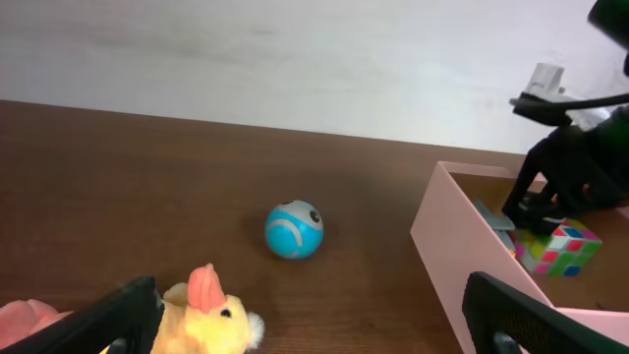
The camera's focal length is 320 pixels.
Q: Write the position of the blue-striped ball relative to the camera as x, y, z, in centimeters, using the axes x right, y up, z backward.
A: (-2.1, -5.1, -29.7)
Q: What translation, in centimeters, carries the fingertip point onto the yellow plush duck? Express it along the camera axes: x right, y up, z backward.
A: (-6.9, -6.3, -11.1)
